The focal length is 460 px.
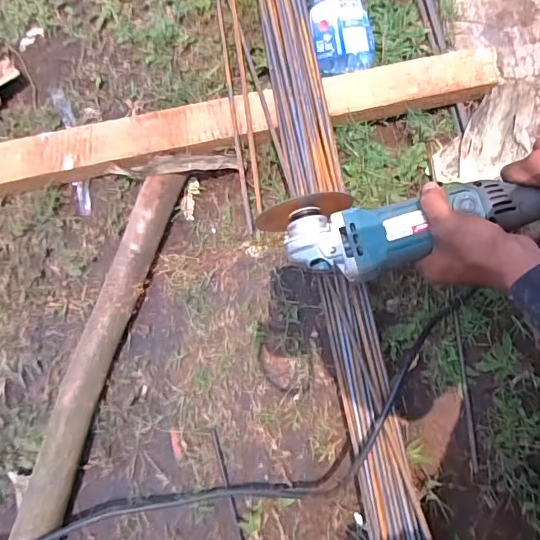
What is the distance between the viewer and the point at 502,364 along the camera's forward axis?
0.49 metres

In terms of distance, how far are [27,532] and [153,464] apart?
0.378ft

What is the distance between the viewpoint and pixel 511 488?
0.48 metres

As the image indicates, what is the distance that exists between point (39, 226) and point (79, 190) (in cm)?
5.9

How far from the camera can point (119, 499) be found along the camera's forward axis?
559 millimetres

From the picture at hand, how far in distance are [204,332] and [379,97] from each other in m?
0.34

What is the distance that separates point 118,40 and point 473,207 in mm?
525

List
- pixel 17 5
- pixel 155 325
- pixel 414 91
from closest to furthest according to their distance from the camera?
1. pixel 414 91
2. pixel 155 325
3. pixel 17 5

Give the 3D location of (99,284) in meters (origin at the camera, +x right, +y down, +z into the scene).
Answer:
(-0.187, 0.010, 0.591)

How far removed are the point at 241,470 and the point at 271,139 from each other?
368 mm

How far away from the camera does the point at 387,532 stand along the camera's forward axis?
0.45m

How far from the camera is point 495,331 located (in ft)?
1.62

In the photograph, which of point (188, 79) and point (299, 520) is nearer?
point (299, 520)

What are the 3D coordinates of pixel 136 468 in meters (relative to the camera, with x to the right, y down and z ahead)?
(-0.129, 0.200, 0.554)

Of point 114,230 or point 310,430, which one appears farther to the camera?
point 114,230

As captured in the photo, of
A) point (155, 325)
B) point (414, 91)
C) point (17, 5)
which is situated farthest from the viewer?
point (17, 5)

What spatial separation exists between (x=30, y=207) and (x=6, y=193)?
3.8 cm

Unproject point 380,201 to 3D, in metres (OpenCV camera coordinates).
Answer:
(0.137, -0.084, 0.534)

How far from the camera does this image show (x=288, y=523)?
20.43 inches

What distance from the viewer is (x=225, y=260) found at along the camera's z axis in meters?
0.56

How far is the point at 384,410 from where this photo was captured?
1.447 ft

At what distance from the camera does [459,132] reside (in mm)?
529

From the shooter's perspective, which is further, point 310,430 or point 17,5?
point 17,5
